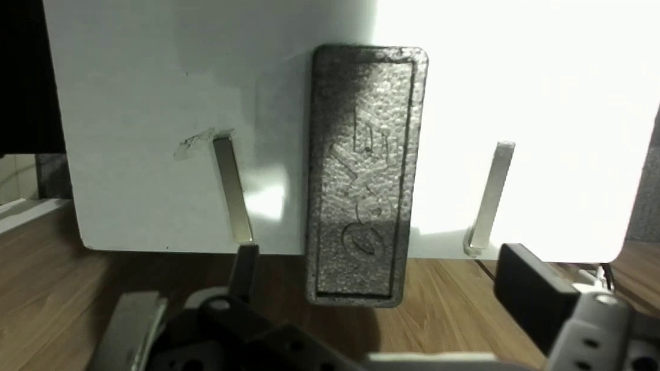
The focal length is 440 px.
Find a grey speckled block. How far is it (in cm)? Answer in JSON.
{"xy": [363, 173], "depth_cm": 18.9}
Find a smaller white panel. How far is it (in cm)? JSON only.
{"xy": [129, 196], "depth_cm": 24.8}
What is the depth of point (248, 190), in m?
0.23
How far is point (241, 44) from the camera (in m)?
0.22
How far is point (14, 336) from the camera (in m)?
0.50
